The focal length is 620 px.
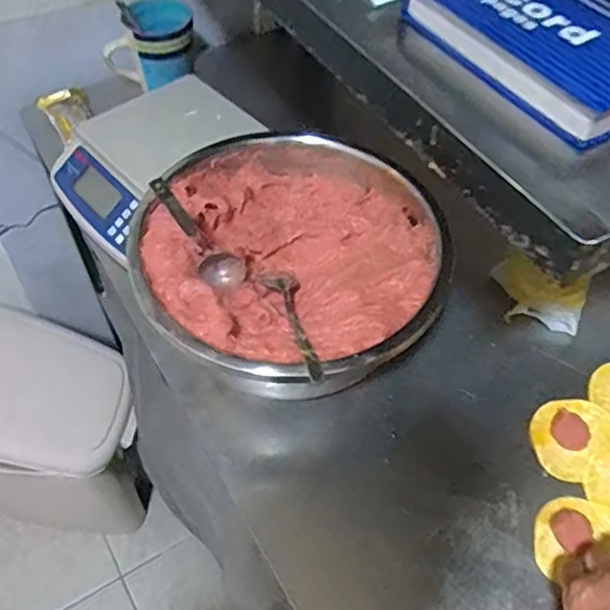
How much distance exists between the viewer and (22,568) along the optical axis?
1.268m

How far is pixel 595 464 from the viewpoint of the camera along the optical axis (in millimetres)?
567

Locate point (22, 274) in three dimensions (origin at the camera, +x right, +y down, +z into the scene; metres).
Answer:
(-0.473, -0.051, 1.040)

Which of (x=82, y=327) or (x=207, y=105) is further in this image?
(x=82, y=327)

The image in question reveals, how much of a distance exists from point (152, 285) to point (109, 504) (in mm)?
1012

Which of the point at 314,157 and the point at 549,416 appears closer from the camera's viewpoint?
the point at 549,416

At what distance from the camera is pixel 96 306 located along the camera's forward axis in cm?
116.5

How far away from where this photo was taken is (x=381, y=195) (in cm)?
64.9

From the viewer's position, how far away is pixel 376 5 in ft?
1.538

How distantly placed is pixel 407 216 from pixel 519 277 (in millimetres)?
143

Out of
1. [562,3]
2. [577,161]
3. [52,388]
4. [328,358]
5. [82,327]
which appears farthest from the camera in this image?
[82,327]

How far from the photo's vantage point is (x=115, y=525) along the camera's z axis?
1.382m

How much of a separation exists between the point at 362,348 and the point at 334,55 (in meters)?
0.227

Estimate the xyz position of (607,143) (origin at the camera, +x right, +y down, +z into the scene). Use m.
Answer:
(0.184, -0.098, 0.378)

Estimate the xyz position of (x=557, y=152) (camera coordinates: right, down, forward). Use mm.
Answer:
(151, -91, 372)

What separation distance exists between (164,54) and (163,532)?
93.0 cm

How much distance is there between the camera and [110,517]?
1.379 metres

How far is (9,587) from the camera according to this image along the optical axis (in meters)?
1.243

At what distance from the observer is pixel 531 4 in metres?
0.414

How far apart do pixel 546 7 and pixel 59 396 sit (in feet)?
2.742

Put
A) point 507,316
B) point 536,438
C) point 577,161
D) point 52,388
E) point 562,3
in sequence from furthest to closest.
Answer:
point 52,388 → point 507,316 → point 536,438 → point 562,3 → point 577,161

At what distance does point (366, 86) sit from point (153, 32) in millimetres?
479

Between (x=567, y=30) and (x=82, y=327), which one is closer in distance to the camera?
(x=567, y=30)
